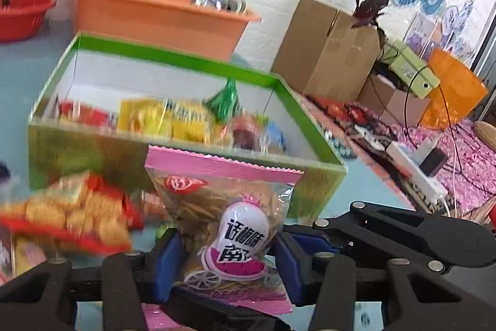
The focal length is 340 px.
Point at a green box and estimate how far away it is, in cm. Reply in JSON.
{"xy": [96, 71], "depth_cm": 39.5}
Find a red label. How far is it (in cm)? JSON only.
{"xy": [180, 185], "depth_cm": 13.3}
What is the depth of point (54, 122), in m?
0.216
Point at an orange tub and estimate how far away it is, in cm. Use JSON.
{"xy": [163, 19], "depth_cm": 45.5}
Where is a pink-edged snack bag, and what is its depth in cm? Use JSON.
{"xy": [206, 189], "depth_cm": 13.6}
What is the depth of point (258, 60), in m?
0.923
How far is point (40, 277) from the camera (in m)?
0.080
